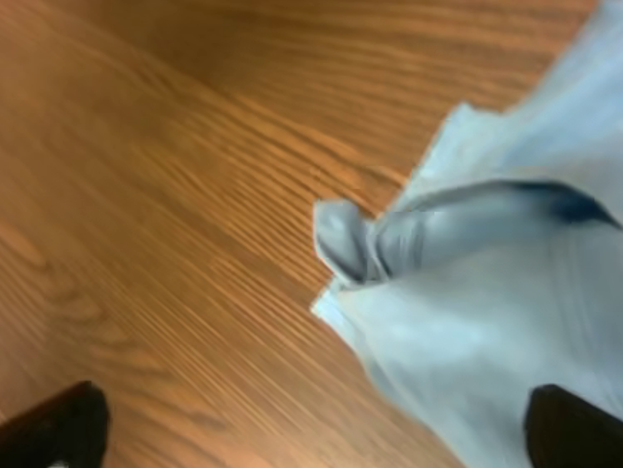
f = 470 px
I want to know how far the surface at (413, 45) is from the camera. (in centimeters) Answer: 22.2 cm
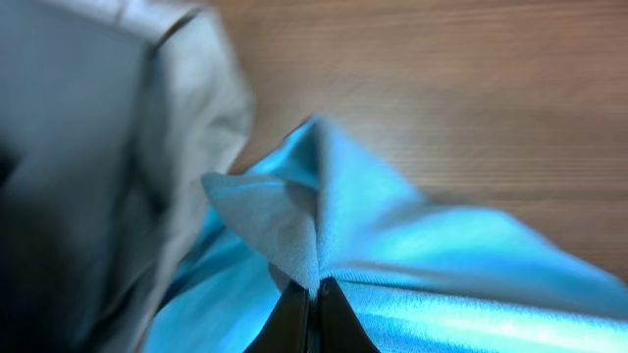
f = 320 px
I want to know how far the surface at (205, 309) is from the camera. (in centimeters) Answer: 21.0 cm
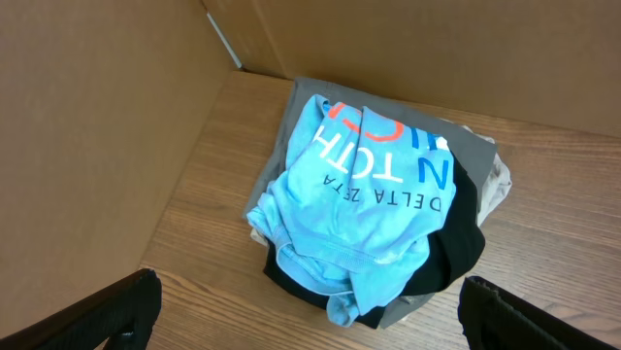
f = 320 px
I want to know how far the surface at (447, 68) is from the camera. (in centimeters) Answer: 42.3 cm
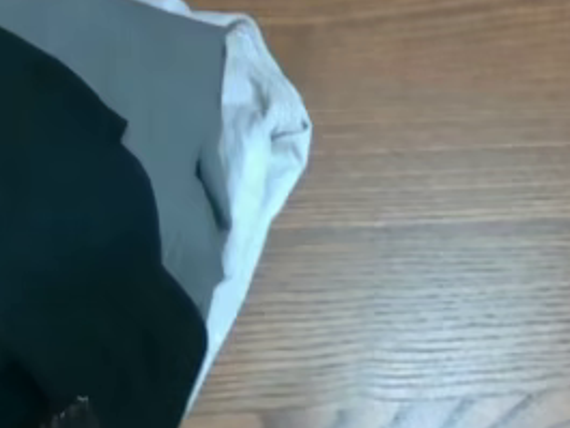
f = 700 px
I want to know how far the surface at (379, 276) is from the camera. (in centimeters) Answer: 35.6 cm
